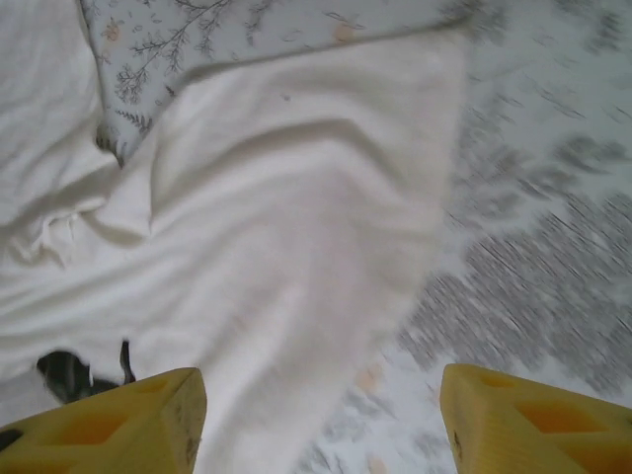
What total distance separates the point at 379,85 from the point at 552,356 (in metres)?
0.173

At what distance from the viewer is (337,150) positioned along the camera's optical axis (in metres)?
0.218

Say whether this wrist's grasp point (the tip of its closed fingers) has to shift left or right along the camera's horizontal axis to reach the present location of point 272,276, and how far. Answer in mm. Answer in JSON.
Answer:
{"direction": "left", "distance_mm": 31}

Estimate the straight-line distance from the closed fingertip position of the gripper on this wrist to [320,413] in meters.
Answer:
0.180

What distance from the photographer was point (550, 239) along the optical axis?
0.196 meters

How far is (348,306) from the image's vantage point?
234 millimetres

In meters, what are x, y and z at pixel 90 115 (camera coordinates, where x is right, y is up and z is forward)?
(-0.156, 0.083, 0.260)

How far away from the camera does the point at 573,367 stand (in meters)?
0.204

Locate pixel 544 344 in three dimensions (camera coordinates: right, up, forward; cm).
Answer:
(12.2, -5.8, 20.6)

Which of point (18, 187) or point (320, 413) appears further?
point (18, 187)

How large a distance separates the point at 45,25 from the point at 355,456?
35.5cm

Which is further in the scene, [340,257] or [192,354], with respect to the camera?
[192,354]

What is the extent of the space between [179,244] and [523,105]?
0.219 metres

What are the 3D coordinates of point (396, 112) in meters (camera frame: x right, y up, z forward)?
(0.041, 0.066, 0.205)

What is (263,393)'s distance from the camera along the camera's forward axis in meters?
0.264

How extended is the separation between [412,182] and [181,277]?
166 mm

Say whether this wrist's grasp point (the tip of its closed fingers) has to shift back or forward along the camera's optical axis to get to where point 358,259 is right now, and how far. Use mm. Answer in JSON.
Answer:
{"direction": "forward", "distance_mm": 133}

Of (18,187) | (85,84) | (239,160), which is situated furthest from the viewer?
(18,187)

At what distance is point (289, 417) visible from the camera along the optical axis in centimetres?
26.2

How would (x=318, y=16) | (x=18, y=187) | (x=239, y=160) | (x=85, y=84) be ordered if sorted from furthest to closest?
(x=18, y=187), (x=85, y=84), (x=239, y=160), (x=318, y=16)

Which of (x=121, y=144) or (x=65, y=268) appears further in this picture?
(x=65, y=268)

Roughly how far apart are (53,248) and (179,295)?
4.49 inches

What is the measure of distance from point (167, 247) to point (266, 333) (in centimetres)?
8.9

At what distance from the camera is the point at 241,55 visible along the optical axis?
0.731 feet

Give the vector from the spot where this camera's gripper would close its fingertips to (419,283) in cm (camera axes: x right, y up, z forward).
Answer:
(5.6, 0.9, 12.6)

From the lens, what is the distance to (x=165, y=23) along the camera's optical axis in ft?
0.761

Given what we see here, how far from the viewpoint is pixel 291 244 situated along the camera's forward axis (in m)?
0.237
